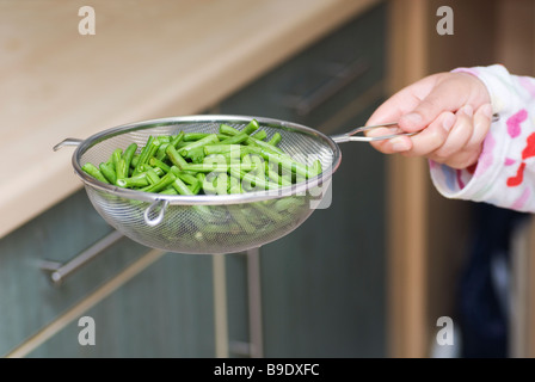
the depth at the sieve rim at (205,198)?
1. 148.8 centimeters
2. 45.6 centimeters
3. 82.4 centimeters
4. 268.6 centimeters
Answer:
3. 82.4 centimeters
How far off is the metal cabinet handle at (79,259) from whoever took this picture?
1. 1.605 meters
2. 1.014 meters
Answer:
2. 1.014 meters
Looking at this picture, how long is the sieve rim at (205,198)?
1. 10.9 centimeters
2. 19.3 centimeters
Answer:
2. 19.3 centimeters
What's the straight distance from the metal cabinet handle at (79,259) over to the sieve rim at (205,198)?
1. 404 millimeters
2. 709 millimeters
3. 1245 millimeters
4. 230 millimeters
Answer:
4. 230 millimeters
